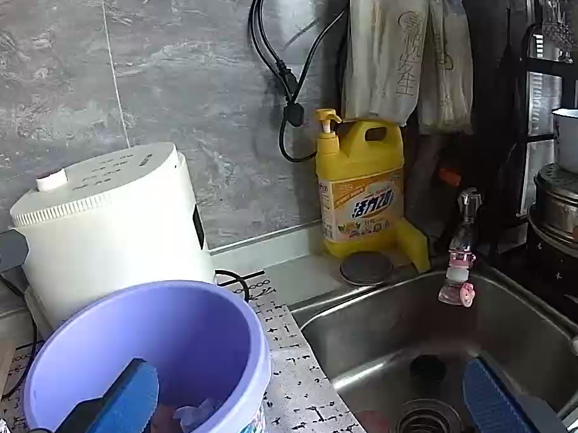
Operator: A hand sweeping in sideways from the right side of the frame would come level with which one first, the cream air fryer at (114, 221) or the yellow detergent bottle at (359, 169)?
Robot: the yellow detergent bottle
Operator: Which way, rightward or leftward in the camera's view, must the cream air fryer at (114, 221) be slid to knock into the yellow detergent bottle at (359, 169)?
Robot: rightward
